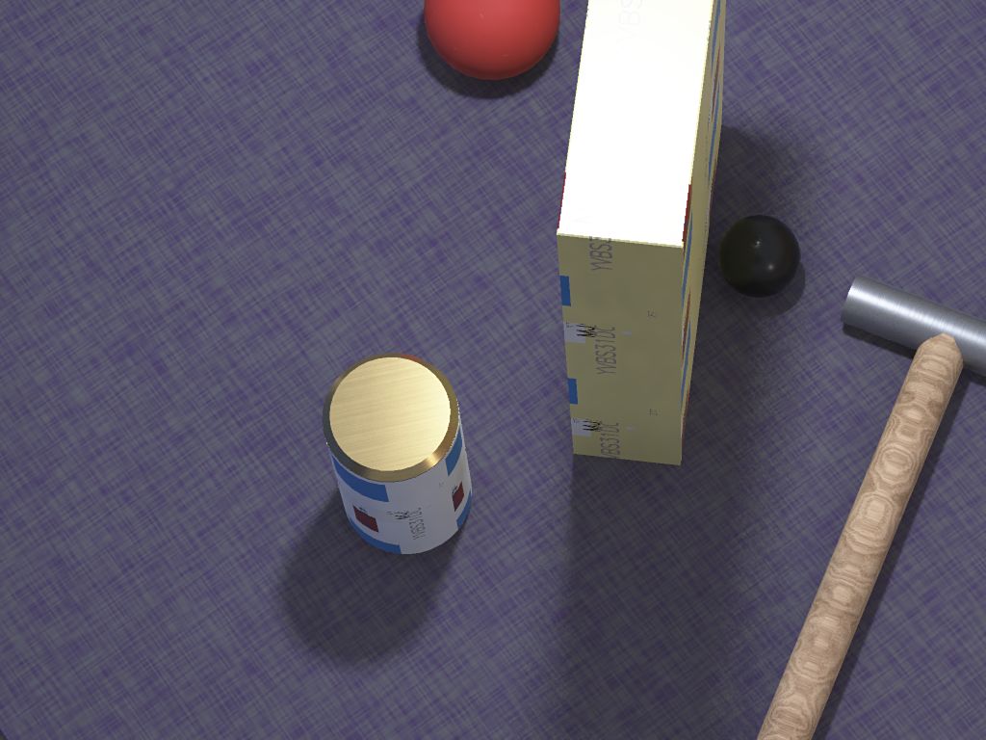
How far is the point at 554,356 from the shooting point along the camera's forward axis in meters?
1.754

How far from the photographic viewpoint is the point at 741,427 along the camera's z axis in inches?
68.31

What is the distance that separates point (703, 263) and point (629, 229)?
28.5 centimetres

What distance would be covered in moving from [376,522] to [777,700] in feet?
0.710

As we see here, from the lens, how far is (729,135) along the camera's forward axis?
1.794 meters

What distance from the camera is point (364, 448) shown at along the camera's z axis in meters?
1.611

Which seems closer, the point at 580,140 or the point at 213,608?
the point at 580,140

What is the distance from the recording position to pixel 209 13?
6.021 feet

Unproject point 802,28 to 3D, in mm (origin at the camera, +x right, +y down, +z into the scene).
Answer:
(167, -184, 1815)

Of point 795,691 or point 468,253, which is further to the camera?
point 468,253

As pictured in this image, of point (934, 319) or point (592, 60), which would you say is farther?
point (934, 319)

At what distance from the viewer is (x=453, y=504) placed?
1679mm

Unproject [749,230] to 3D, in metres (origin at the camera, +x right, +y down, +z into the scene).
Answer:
(0.132, -0.071, 1.729)

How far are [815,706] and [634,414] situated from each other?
16.9 centimetres

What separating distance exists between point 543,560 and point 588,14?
33.1 cm

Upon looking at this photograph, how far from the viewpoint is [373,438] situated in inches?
63.49

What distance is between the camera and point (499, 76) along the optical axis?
178.2cm
